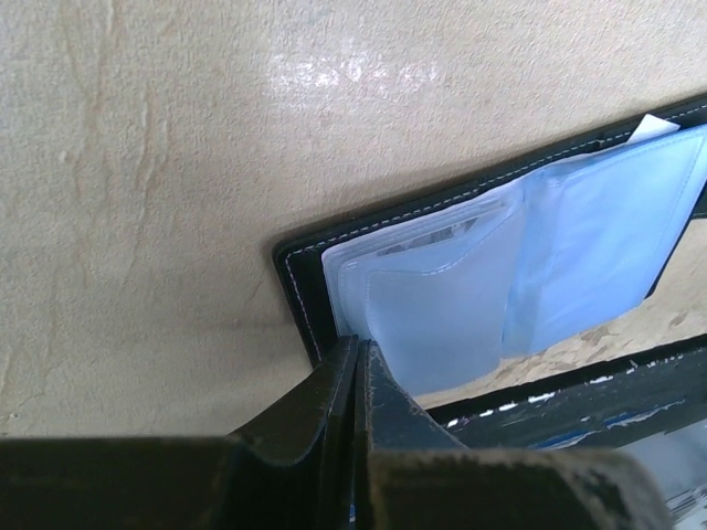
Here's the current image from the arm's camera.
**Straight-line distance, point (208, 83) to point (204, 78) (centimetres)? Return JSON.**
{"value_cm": 0.1}

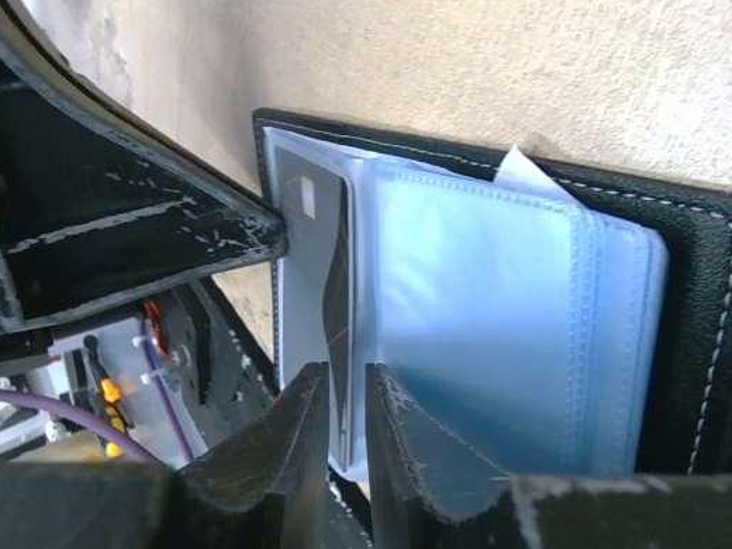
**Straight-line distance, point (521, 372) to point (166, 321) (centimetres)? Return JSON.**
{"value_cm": 28.5}

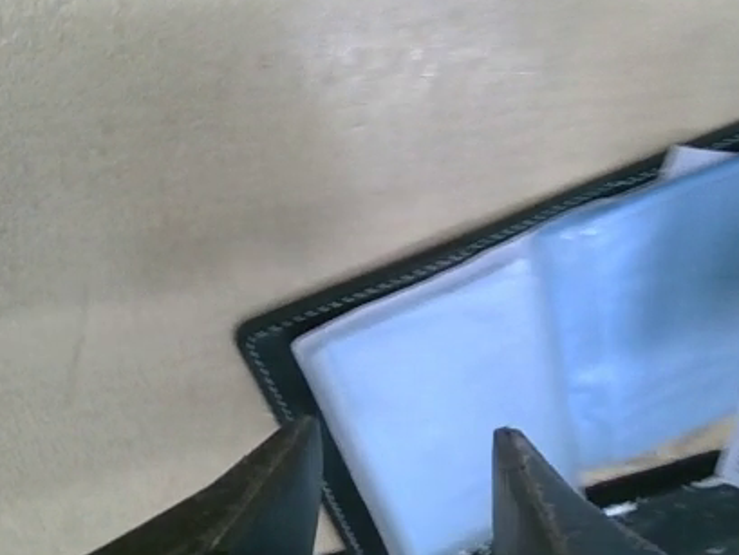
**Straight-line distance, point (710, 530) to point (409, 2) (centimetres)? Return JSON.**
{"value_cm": 24.7}

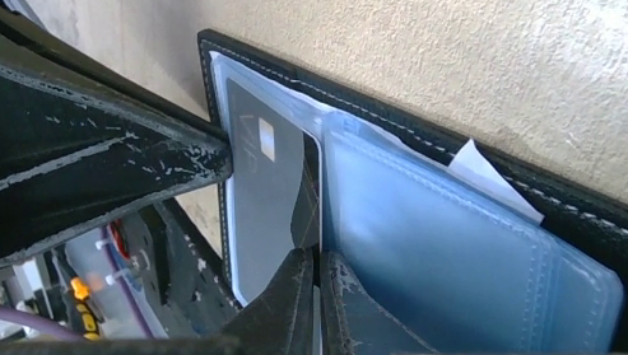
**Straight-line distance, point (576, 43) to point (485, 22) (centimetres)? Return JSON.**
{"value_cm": 1.6}

